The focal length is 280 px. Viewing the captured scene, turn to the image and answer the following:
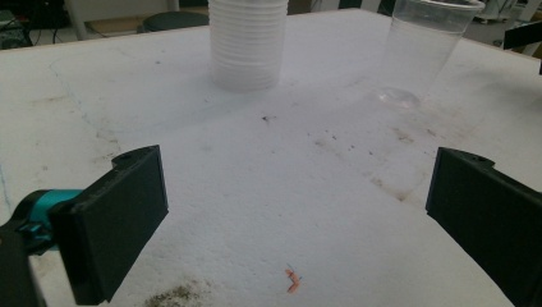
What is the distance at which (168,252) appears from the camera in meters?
0.132

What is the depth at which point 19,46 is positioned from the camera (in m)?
1.185

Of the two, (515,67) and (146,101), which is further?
(515,67)

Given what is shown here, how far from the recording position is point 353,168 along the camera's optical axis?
0.196 meters

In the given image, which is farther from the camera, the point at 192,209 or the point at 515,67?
the point at 515,67

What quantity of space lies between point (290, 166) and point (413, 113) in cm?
15.8

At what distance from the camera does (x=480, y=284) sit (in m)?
0.137

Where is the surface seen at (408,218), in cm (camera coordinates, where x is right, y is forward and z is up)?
(8.2, 16.5, -3.9)

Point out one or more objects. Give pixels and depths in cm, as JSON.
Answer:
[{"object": "lone cup", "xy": [428, 51], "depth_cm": 24.3}]

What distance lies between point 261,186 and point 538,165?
0.228m

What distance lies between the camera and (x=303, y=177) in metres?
0.184

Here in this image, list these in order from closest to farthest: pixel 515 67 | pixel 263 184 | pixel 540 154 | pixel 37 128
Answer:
pixel 263 184 < pixel 37 128 < pixel 540 154 < pixel 515 67

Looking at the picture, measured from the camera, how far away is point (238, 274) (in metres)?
0.128

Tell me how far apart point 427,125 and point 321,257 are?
0.183 meters

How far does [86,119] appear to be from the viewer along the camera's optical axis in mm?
210

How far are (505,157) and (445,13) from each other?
0.128 m

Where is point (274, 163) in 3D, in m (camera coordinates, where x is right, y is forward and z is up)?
(0.002, 0.192, -0.007)

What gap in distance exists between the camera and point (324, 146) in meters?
0.213
